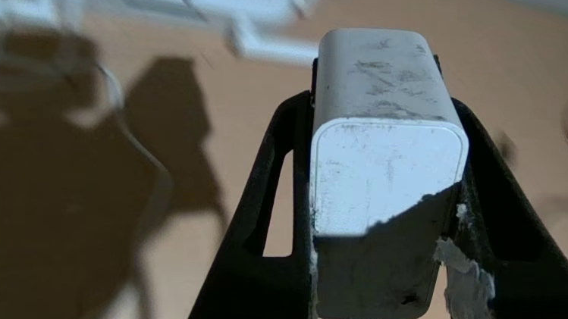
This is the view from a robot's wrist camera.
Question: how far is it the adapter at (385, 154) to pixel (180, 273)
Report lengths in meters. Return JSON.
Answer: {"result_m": 0.270}

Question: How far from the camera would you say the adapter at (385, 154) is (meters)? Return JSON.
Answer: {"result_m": 0.094}

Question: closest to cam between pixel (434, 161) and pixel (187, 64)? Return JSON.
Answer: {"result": "pixel (434, 161)"}

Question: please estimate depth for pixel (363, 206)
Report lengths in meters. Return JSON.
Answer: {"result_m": 0.100}

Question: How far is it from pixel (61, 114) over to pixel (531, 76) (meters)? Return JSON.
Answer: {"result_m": 0.492}

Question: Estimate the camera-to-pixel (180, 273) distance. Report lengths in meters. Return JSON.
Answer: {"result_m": 0.338}

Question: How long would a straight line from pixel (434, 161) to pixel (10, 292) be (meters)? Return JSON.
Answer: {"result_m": 0.288}

